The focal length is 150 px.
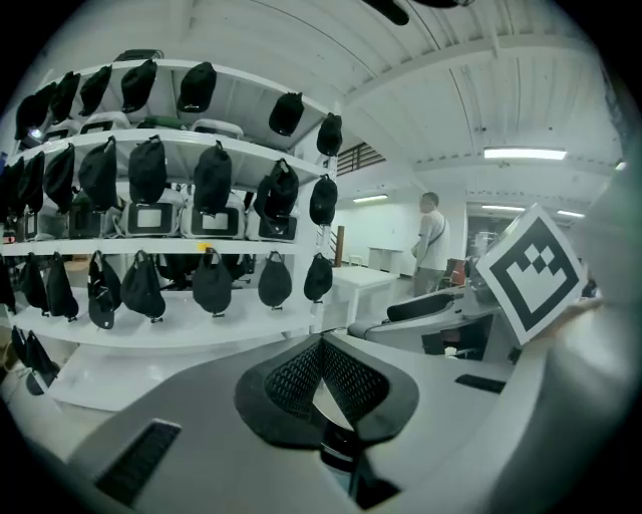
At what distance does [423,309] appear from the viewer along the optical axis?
0.529ft

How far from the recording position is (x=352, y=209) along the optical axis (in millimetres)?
4985

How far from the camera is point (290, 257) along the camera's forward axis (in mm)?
1270

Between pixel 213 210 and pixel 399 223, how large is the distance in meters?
4.402

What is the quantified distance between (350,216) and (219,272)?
5004mm

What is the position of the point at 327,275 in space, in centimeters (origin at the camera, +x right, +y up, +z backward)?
(4.1, -8.3, -76.3)

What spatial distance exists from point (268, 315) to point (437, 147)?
3.376 m

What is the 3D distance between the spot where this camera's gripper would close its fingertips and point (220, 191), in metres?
0.567

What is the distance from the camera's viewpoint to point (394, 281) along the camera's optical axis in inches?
63.48

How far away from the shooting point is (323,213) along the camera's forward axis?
2.422ft

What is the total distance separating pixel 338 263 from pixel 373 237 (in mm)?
1391

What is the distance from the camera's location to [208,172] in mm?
384

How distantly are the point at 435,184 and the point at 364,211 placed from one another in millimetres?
2226

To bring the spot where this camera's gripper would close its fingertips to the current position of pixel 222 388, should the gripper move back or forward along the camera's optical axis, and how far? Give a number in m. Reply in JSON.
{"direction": "back", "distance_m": 0.065}

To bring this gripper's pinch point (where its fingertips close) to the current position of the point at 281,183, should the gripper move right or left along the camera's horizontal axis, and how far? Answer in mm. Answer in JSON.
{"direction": "left", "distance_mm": 162}

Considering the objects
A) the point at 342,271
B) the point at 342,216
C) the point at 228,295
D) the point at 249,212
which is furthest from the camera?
the point at 342,216

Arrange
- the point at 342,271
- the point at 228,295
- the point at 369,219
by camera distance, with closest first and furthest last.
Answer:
the point at 228,295 → the point at 342,271 → the point at 369,219

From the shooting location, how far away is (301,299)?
3.633ft

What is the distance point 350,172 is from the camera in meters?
3.775

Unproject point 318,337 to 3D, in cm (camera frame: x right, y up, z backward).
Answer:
(-0.1, -5.4, -9.8)

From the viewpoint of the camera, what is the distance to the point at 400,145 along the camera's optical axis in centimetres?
211.1

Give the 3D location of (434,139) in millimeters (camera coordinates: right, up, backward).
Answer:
(1841, 1921, -1691)

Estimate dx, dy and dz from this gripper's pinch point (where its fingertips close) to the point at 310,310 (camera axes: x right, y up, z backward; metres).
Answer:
(-0.065, -0.278, -0.837)

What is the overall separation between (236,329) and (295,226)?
650mm

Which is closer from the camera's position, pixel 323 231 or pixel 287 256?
pixel 323 231

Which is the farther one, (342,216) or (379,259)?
(342,216)
